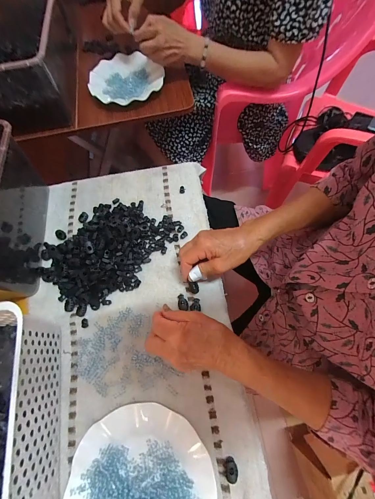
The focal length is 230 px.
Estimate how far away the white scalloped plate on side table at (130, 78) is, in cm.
56.6
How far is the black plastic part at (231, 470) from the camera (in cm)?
29.7
